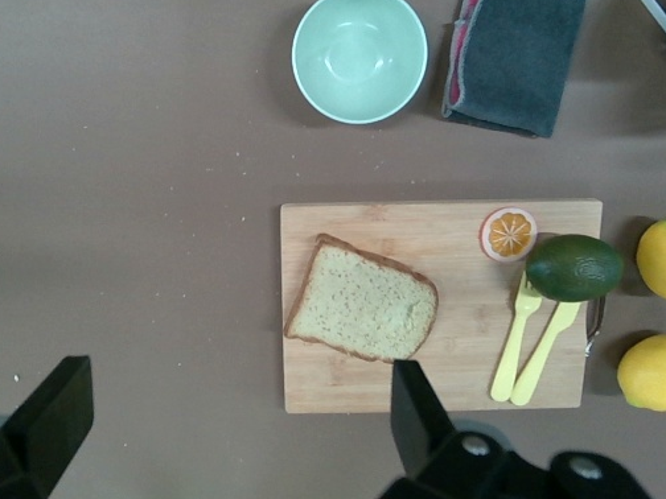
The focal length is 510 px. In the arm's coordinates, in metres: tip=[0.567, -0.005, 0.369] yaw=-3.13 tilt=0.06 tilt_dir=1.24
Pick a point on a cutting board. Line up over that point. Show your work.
Cutting board: pixel (431, 236)
Going straight down, the gripper lands at: (273, 181)
Gap right in the picture ~ 0.161 m
Gap up in the picture ~ -0.058 m
Picture right, in the arm's axes = (cos(yaw), sin(yaw)) = (cos(-3.13), sin(-3.13)) = (-1.000, -0.012)
Picture up, in the arm's axes = (-sin(yaw), cos(yaw)) = (0.012, -1.000)
Move = gap right * picture right + gap up * picture up = 0.161 * (-1.000, -0.012) + (-0.058) * (0.012, -1.000) = (-0.162, 0.056) m
New position = tip + move = (0.567, -0.005) + (-0.162, 0.056) = (0.405, 0.051) m
Length of the move = sqrt((-0.162)**2 + 0.056**2) = 0.171 m
Lined up to begin with (within 0.02 m)? 0.171 >= 0.02, so no
